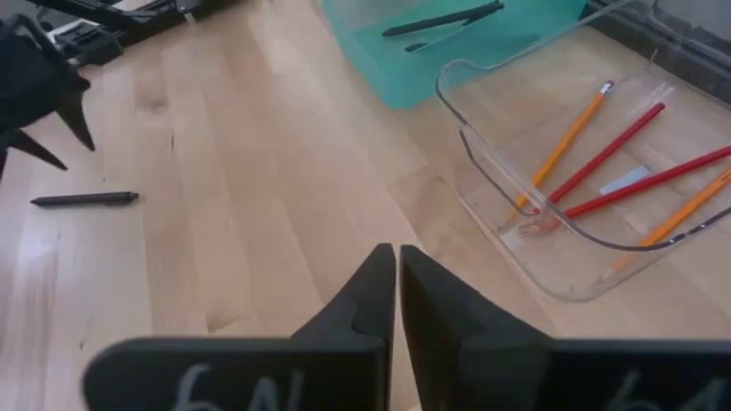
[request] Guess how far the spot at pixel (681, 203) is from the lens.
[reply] 0.272 metres
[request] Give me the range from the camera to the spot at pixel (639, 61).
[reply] 0.353 metres
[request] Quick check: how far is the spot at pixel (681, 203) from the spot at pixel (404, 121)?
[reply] 0.234 metres
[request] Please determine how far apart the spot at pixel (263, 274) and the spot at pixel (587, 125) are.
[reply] 0.310 metres
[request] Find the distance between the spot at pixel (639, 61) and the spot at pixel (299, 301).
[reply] 0.385 metres
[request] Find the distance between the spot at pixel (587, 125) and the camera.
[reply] 0.326 metres
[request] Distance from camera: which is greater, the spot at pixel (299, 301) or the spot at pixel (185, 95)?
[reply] the spot at pixel (185, 95)
